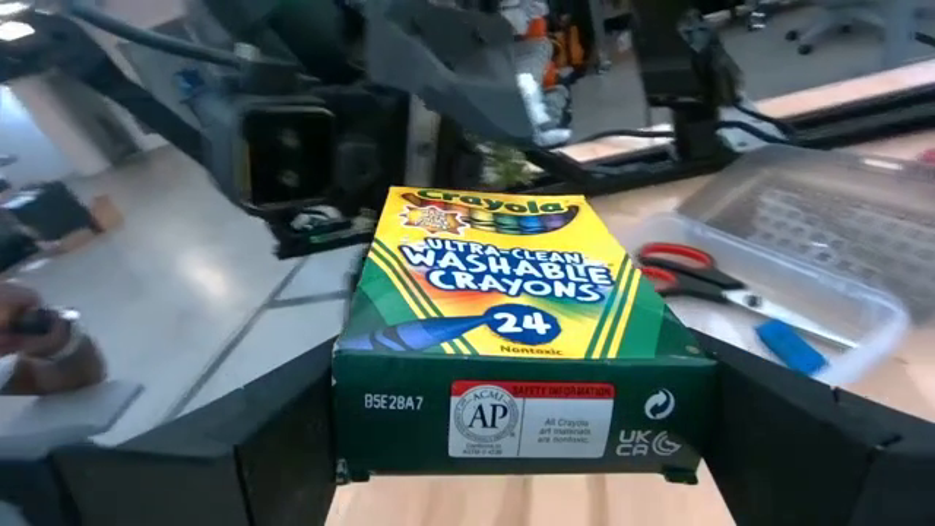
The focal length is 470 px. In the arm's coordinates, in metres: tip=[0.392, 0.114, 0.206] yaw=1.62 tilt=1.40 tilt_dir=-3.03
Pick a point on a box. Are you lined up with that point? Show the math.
Box: pixel (503, 351)
Going straight down, the gripper lands at: (514, 345)
Gap right in the picture ≈ 0.001 m
Gap up in the picture ≈ -0.019 m
Picture right, in the arm's axes = (cos(yaw), sin(yaw)) = (cos(1.62), sin(1.62)) = (-0.049, 0.999)
Picture up, in the arm's axes = (-sin(yaw), cos(yaw)) = (-0.999, -0.049)
Move = gap right * picture right + gap up * picture up = 0.001 * (-0.049, 0.999) + (-0.019) * (-0.999, -0.049) = (0.019, 0.002) m
Goal = tip + move = (0.392, 0.114) + (0.019, 0.002) = (0.411, 0.116) m
Length of the move = sqrt(0.019^2 + 0.002^2) = 0.019 m
Lined up (within 0.02 m)? 0.019 < 0.02, so yes
